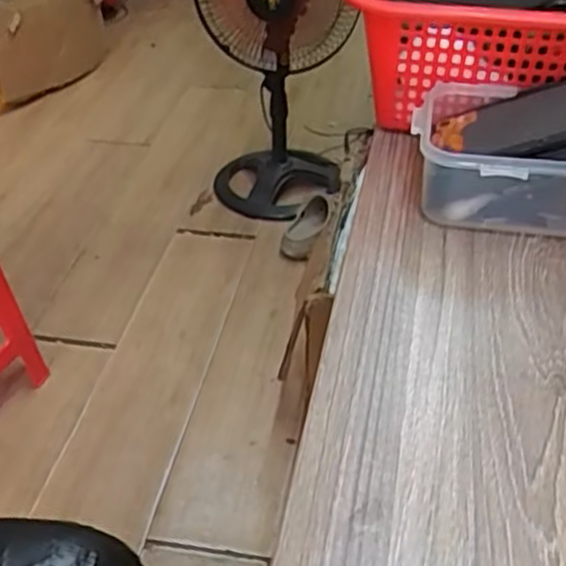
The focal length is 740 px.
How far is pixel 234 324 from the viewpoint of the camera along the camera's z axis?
56.26 inches

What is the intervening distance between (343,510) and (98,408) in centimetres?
108.2

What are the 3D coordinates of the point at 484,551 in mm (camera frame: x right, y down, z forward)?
(72, 96, 265)

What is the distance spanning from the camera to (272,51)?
1.577 m

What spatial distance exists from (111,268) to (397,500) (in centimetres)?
142.0

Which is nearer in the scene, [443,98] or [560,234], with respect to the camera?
[560,234]

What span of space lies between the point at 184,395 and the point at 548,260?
987 mm

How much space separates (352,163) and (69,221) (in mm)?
821

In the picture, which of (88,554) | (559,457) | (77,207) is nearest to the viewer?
(559,457)

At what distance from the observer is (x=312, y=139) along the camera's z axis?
2.064 m

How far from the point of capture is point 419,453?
0.981 feet

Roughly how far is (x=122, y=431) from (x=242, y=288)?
389 millimetres

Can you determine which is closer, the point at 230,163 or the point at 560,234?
the point at 560,234

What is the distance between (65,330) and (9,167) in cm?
77.7

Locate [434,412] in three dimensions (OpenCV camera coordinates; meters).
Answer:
(0.064, 0.055, 0.315)

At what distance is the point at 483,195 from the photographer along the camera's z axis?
401 millimetres

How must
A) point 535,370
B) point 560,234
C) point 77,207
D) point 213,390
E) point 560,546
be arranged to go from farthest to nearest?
point 77,207 → point 213,390 → point 560,234 → point 535,370 → point 560,546

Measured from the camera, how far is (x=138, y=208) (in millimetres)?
1792

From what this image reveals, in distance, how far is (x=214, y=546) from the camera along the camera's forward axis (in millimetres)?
1085

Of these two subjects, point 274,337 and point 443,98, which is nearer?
point 443,98

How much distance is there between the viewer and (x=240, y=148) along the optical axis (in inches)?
76.23

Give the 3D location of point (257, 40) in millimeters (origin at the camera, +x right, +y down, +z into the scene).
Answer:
(-53, -499, 1531)

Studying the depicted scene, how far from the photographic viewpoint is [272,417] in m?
1.282
